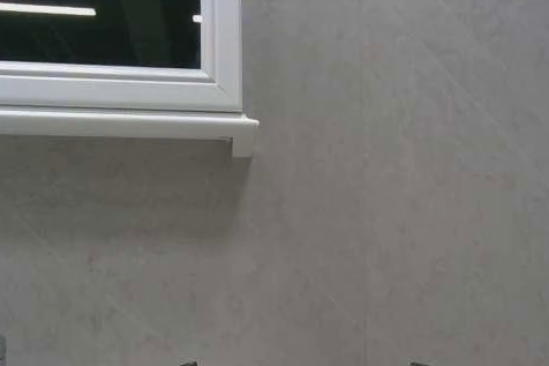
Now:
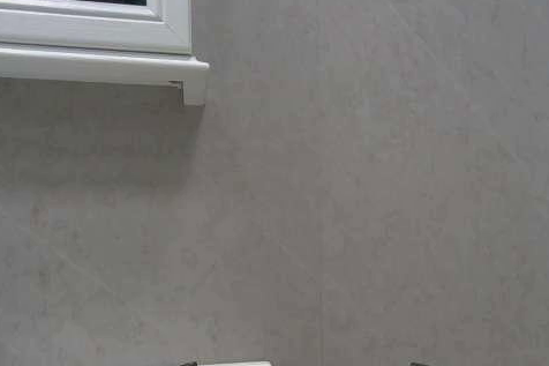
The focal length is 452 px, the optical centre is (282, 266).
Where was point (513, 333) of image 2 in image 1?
out of view
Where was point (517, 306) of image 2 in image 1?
out of view
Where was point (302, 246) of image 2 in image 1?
[347, 294]
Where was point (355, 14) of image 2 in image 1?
[398, 67]
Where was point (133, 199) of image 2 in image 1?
[182, 248]
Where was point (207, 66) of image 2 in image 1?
[256, 123]
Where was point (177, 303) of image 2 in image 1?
[222, 350]
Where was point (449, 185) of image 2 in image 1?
[496, 231]
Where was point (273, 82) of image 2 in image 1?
[318, 134]
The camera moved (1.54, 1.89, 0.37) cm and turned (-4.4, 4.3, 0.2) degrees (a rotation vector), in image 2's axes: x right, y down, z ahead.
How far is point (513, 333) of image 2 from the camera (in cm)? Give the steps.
In image 1: out of view, so can't triangulate
Depth by eye ~ 74.4 cm
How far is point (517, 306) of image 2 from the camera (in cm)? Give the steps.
In image 1: out of view, so can't triangulate
Depth by eye ~ 74.2 cm
